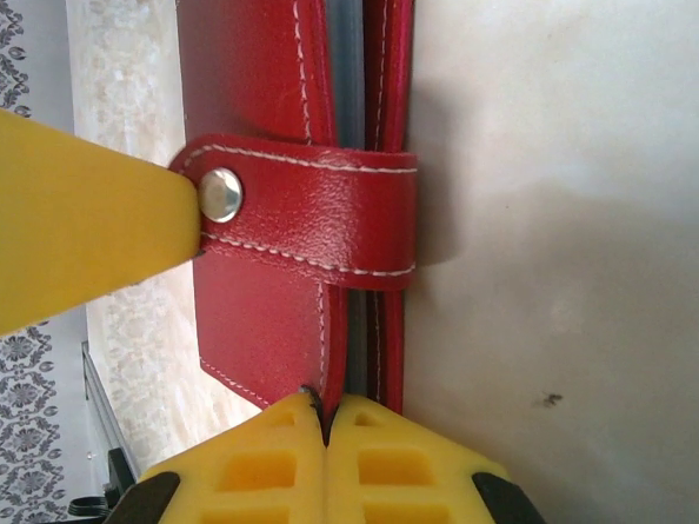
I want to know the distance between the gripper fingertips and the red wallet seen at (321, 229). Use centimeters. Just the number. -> 4.4
